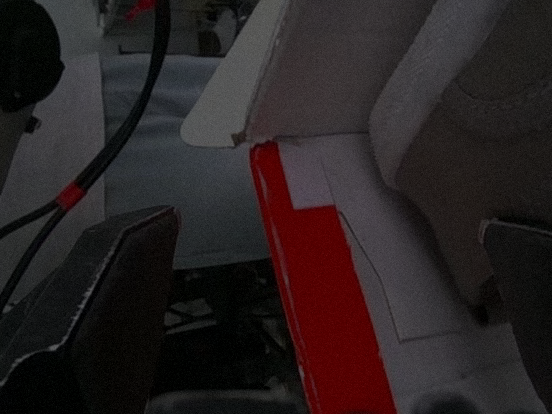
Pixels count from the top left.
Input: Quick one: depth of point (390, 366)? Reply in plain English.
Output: From where the picture was taken, point (390, 366) is about 12.3 cm away.
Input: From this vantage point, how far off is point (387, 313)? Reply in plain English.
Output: Looking through the camera, point (387, 313) is about 12.9 cm away.
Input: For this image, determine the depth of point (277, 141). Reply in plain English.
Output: The distance from the camera to point (277, 141) is 15.2 cm.
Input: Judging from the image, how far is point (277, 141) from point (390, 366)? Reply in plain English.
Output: Point (277, 141) and point (390, 366) are 6.9 cm apart.
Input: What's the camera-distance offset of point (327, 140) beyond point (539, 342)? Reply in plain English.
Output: The difference in camera distance, point (327, 140) minus point (539, 342), is 7.1 cm.
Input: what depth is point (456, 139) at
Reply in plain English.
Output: Measured from the camera, point (456, 139) is 10.8 cm away.
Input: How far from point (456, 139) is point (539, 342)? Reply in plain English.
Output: Straight-line distance, point (539, 342) to point (456, 139): 4.4 cm.
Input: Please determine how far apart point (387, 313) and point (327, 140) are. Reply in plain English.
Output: The segment joining point (387, 313) and point (327, 140) has a length of 5.4 cm.
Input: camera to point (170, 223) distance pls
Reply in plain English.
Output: The depth of point (170, 223) is 10.1 cm.
